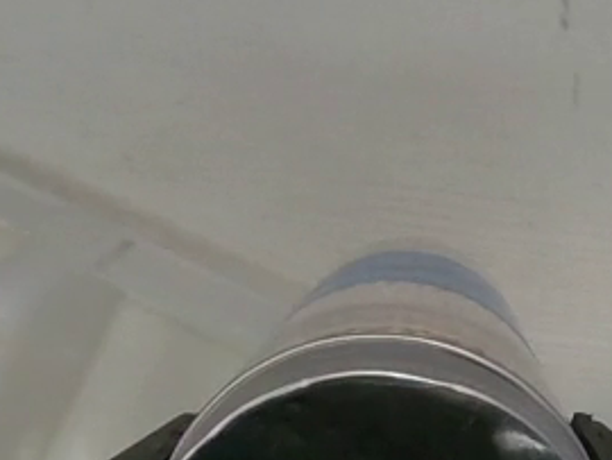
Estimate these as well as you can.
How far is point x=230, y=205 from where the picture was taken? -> 401mm
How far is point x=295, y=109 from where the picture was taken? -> 402mm
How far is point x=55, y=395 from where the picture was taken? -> 378mm
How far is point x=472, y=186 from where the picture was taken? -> 383mm
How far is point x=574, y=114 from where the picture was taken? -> 380mm
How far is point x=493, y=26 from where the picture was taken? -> 392mm
